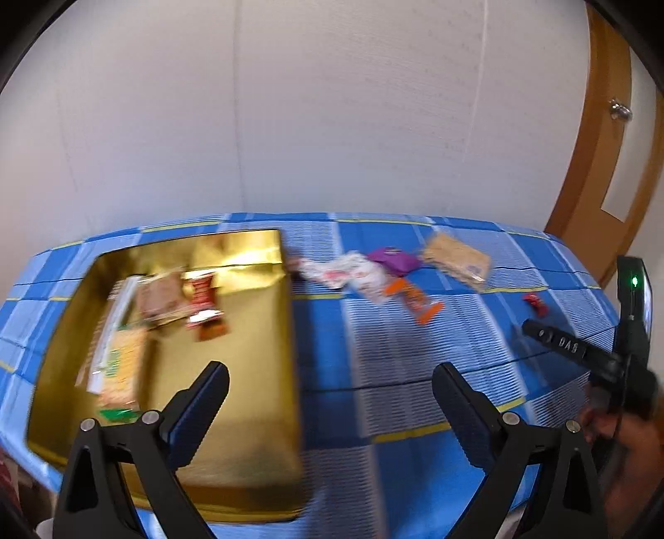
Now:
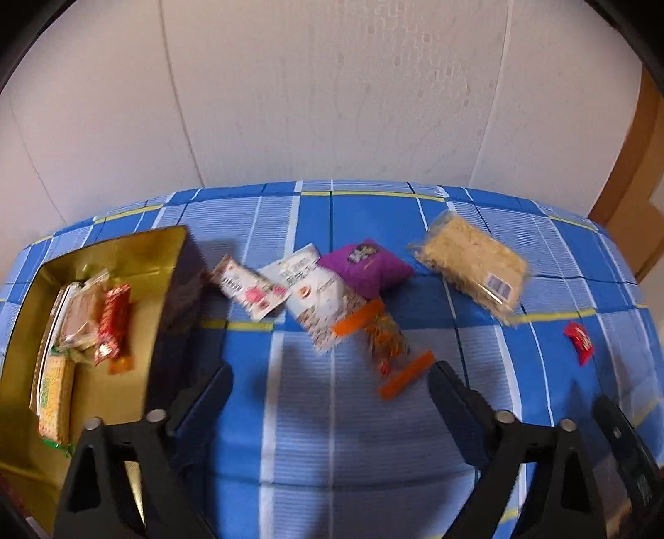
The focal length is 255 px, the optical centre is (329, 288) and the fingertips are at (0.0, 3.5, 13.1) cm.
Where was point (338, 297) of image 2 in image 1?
[383, 275]
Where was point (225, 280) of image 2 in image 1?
[302, 268]
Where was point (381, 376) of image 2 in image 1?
[416, 314]
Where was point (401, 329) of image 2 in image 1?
[422, 292]
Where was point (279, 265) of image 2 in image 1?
[338, 261]
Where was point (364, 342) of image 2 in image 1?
[402, 298]
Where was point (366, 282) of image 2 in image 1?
[398, 266]
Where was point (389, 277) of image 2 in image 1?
[410, 264]
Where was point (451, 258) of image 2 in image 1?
[443, 256]
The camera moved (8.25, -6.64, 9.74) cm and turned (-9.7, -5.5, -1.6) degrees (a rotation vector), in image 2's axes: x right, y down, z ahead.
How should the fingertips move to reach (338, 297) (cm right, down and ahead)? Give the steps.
Match in image 1: (383, 275)
Lens distortion: small
Without the rotation = (383, 275) rotated by (9.7, 5.5, 1.6) degrees = (412, 232)
Parallax in x = 412 − 338 = 74 px
Pixels from centre = 412 − 329 = 83 px
Depth = (focal length × move right − pixels from centre × move ahead) / parallax = (255 × 8.25 − 83 × 9.74) / 74 = (2103.75 − 808.42) / 74 = 1295.33 / 74 = 17.5 cm
Right of the camera = (x − centre x) × depth / focal length = (338 − 329) × 17.5 / 255 = 0.6 cm
Down from the camera = (y − centre y) × depth / focal length = (297 − 288) × 17.5 / 255 = 0.6 cm
Offset = (right, down, depth) − fingertips = (0.6, 0.6, 17.5) − (0.0, 3.5, 13.1) = (0.6, -2.9, 4.4) cm
Between the fingers? no
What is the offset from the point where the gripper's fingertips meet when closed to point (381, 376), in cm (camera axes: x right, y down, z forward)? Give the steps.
Match in image 1: (416, 314)
Lens distortion: small
Without the rotation = (416, 314) rotated by (9.7, 5.5, 1.6) degrees = (444, 274)
Parallax in y = 274 − 376 = -102 px
Pixels from centre = 274 − 288 = -14 px
Depth = (focal length × move down − pixels from centre × move ahead) / parallax = (255 × (-6.64) − (-14) × 9.74) / (-102) = (-1693.2 − (-136.36)) / (-102) = -1556.84 / (-102) = 15.3 cm
Right of the camera ≈ 3.3 cm
Down from the camera ≈ 5.6 cm
Offset = (right, down, depth) − fingertips = (3.3, 5.6, 15.3) − (0.0, 3.5, 13.1) = (3.3, 2.1, 2.2) cm
Between the fingers? no
